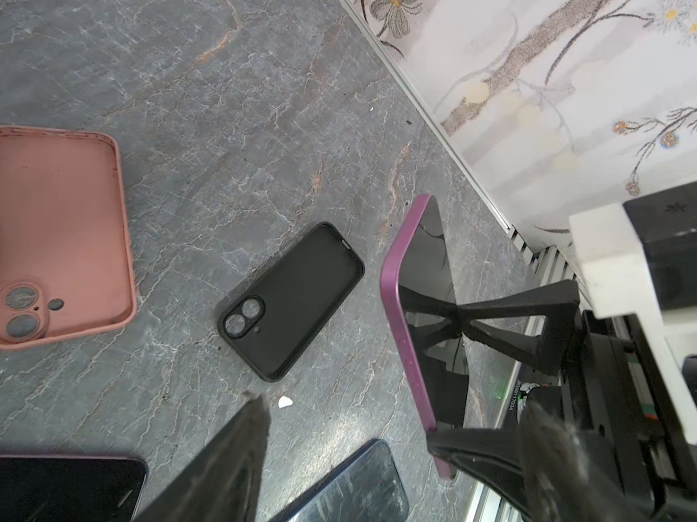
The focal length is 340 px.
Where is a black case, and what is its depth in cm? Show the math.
Location: (291, 301)
Edges: (239, 356), (352, 249)
Size in the image = √((352 − 239)² + (356 − 249)²) = 156 px
Actual size ≈ 15.1 cm
Depth = focal length × actual size ÷ size in the image = 340 × 15.1 ÷ 156 = 32.9 cm
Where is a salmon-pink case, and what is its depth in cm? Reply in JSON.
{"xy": [53, 234], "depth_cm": 24.0}
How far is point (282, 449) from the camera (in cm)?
28.1
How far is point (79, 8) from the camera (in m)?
0.30
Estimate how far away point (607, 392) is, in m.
0.15
